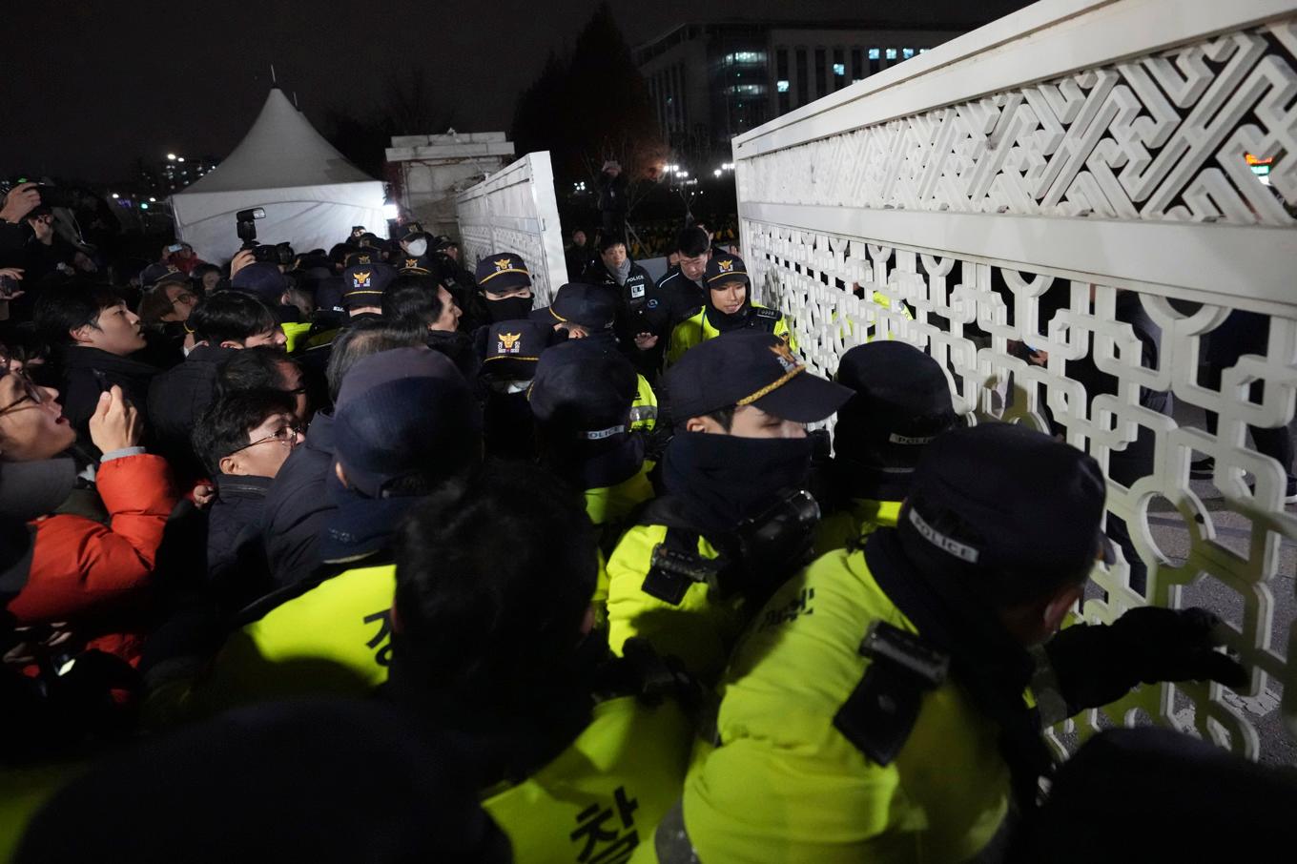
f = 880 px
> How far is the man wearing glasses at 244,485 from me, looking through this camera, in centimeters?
163.1
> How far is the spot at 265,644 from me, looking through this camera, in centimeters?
110.6
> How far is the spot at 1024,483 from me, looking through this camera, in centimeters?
87.3
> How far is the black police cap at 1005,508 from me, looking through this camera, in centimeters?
86.8
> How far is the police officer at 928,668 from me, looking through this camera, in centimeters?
83.6
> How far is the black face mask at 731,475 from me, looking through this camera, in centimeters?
130.3
